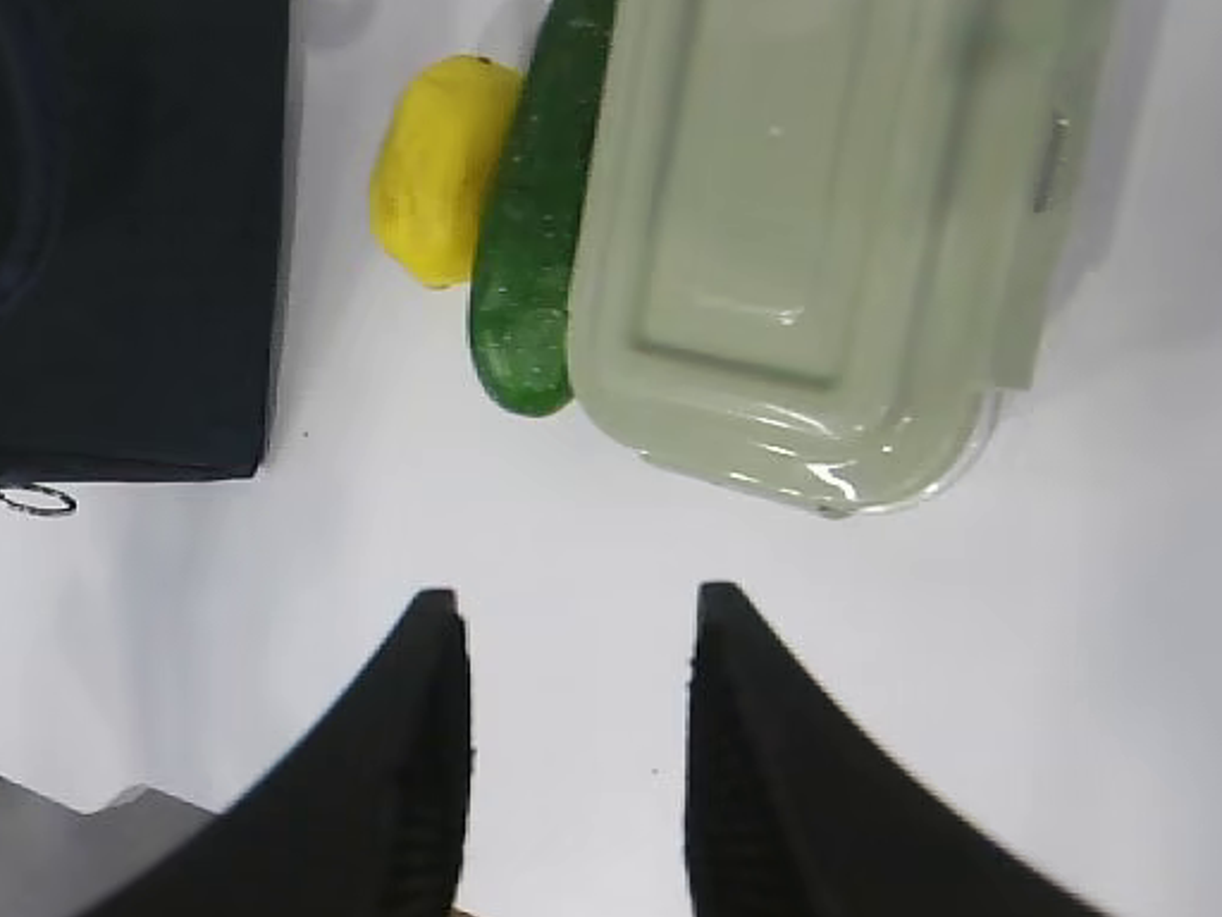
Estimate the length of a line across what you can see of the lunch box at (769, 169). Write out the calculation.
Real size ~ 10.4 cm
Edge pixels: (595, 140), (1068, 221)
Size in pixels = sqrt((1068 - 595)**2 + (221 - 140)**2) = 480 px
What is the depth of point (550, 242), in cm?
30.6
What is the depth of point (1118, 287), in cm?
25.4
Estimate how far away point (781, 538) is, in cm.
30.7
